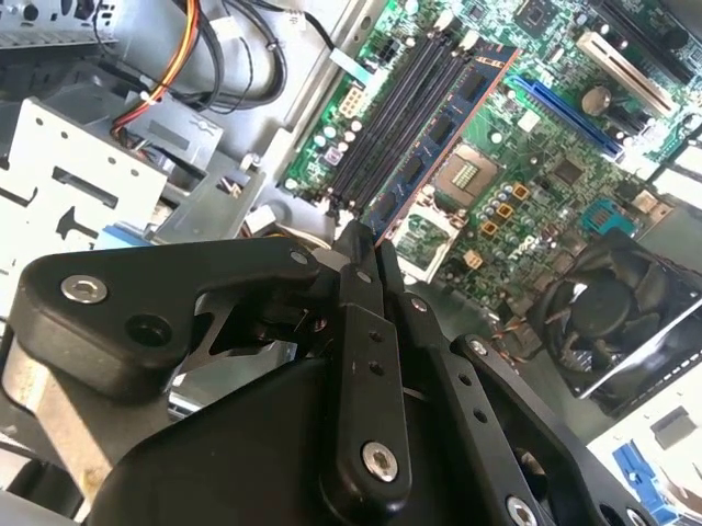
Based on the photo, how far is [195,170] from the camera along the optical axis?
299mm

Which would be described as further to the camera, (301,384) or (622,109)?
(622,109)

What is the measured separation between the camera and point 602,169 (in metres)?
0.338

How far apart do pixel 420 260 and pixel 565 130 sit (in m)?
0.149

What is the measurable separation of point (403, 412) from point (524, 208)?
1.044ft

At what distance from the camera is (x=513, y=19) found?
0.288 metres

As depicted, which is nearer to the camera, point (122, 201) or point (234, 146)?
point (122, 201)

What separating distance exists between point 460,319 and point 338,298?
0.315 meters

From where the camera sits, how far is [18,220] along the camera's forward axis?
7.83 inches

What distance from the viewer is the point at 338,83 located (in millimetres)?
310

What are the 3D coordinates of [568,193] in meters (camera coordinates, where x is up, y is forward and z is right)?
(0.056, 0.349, 0.177)

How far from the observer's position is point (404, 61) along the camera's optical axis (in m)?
0.297

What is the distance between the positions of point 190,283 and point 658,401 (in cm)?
27.4

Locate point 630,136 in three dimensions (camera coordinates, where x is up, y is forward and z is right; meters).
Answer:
(0.095, 0.322, 0.210)

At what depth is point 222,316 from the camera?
9.4cm

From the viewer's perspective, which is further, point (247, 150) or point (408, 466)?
point (247, 150)

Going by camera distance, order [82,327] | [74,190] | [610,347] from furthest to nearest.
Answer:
[610,347] > [74,190] > [82,327]

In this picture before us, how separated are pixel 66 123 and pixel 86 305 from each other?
0.151m

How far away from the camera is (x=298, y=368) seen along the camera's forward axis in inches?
3.29

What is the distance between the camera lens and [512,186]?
0.344 m

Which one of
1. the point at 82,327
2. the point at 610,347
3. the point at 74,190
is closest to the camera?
the point at 82,327

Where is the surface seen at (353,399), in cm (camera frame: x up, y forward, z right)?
(-2.2, 7.1, 0.1)

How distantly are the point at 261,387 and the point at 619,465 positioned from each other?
16.21 inches
